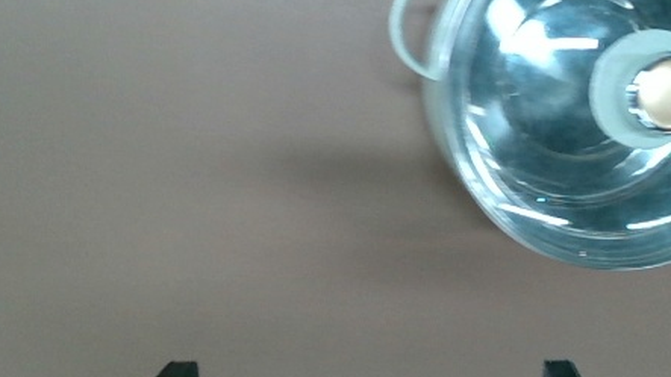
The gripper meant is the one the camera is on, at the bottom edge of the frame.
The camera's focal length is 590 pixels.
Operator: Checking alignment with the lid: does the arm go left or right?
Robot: right
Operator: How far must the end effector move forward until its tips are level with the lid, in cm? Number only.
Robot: 15.9
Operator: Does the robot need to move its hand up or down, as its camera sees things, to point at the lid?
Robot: up
